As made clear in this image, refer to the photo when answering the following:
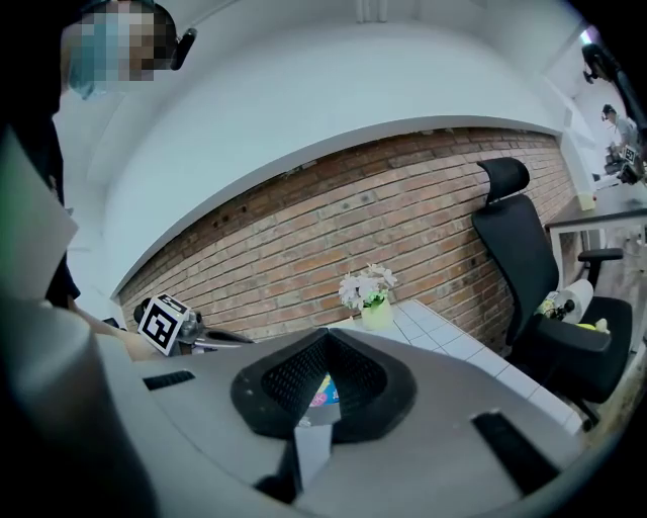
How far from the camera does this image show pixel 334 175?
0.619m

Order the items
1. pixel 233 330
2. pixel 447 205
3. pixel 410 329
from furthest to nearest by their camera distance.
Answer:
pixel 233 330, pixel 447 205, pixel 410 329

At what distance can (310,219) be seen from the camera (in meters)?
0.634

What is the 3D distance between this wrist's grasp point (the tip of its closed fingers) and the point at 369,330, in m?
0.434

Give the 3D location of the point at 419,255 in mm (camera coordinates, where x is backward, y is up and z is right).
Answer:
(-571, 4, 384)

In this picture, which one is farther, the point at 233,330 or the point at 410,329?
the point at 233,330

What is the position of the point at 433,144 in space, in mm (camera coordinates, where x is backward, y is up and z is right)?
(-550, 546, 523)

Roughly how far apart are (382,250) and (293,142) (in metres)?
0.549

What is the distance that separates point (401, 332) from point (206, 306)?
3.142 feet

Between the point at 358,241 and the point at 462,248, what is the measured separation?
475 millimetres

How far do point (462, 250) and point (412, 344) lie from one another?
510 mm

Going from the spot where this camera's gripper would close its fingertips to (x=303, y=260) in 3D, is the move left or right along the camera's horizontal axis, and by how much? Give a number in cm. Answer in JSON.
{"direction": "left", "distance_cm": 8.4}

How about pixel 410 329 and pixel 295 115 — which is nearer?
pixel 410 329

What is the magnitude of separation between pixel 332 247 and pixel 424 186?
0.487 meters

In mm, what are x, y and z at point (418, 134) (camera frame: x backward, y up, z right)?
(-559, 598, 452)

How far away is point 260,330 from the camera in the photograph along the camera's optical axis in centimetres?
67.0

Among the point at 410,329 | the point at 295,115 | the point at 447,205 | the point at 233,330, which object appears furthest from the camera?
the point at 233,330

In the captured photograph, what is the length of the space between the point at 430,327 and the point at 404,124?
74.7cm

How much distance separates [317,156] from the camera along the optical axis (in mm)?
572

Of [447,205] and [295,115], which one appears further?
[447,205]

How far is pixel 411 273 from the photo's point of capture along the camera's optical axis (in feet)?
1.886

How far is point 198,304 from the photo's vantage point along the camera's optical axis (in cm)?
73.2

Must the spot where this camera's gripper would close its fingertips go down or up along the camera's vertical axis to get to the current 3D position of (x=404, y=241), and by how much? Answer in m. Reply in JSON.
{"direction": "up", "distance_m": 0.115}

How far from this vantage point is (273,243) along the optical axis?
659mm

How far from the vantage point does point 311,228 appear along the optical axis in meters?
0.633

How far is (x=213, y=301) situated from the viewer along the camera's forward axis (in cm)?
71.2

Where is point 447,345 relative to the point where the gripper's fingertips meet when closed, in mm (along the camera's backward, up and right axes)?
(-147, -142, 273)
